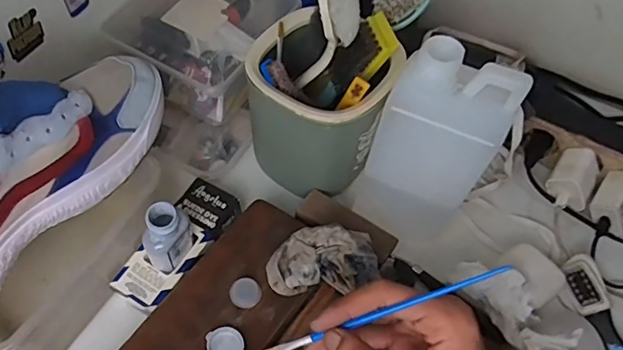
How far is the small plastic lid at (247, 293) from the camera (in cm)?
44.3
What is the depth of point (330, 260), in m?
0.417
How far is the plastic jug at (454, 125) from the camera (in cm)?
41.5
